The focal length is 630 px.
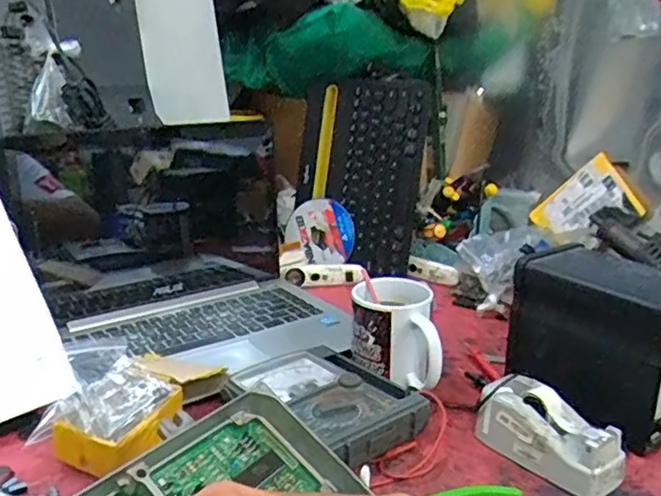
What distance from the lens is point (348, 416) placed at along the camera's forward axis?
1.733ft

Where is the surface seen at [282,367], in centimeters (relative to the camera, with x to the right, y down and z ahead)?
(-4.6, 11.6, 61.1)

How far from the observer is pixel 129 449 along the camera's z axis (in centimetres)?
48.8

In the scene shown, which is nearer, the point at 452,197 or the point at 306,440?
the point at 306,440

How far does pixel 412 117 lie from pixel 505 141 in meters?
0.246

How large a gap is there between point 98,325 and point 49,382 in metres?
0.172

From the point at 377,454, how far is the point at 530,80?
69.8 centimetres

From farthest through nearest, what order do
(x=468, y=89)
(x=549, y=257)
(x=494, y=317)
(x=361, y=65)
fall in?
(x=468, y=89) > (x=361, y=65) > (x=494, y=317) > (x=549, y=257)

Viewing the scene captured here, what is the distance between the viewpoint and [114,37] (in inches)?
30.65

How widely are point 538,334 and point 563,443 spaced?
0.415 feet

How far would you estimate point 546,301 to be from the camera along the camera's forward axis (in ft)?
1.900

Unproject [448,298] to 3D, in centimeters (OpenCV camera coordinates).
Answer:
(16.3, 7.1, 87.4)

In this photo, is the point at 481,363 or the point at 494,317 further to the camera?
the point at 494,317

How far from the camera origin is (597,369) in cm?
56.6

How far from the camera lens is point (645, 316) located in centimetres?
50.9

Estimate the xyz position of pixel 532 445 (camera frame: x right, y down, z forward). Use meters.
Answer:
(0.163, 0.159, 0.509)

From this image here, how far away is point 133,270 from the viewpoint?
978mm

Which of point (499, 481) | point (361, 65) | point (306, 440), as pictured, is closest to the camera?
point (306, 440)

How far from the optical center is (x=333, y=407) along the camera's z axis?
0.537m

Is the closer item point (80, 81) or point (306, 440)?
point (306, 440)

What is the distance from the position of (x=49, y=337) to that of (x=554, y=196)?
0.682 metres

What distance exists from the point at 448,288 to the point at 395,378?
291mm

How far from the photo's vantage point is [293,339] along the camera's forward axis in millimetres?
720
